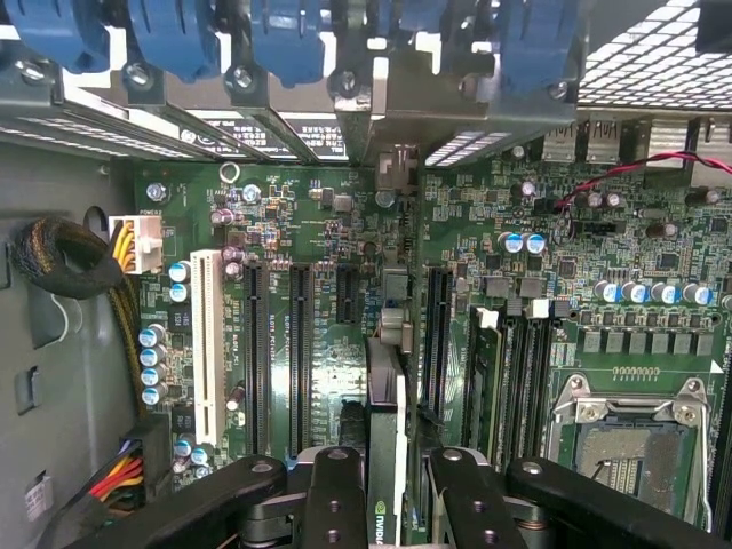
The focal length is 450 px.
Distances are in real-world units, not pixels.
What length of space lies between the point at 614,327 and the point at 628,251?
0.04 meters

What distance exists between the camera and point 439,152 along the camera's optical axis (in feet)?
0.47

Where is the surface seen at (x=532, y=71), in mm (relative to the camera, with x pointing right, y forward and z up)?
(29, 77, 36)

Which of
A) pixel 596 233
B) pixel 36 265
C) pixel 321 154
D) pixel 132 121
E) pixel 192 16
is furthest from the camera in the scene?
pixel 596 233

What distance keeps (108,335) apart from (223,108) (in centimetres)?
14.3

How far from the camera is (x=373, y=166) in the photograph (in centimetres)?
19.5

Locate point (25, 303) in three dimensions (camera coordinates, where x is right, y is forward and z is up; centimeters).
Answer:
(-11.2, 14.6, -0.8)

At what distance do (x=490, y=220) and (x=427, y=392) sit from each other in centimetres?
8.3

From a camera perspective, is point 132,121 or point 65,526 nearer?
point 132,121

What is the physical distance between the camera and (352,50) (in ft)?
0.28

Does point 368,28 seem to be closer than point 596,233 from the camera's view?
Yes

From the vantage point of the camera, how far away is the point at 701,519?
21.9 cm

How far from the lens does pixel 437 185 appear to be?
197mm

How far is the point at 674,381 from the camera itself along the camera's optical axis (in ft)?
0.69

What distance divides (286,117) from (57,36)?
42mm

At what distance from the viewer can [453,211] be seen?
0.20 metres

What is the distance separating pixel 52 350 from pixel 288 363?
0.09 metres

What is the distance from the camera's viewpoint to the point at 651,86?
0.435ft

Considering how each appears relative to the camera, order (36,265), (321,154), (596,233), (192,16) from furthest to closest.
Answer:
(596,233) > (321,154) > (36,265) > (192,16)

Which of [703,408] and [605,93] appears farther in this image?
[703,408]

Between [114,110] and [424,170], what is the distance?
121 mm

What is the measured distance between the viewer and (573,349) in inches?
8.16

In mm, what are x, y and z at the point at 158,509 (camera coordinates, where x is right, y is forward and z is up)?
(-38, 82, -42)
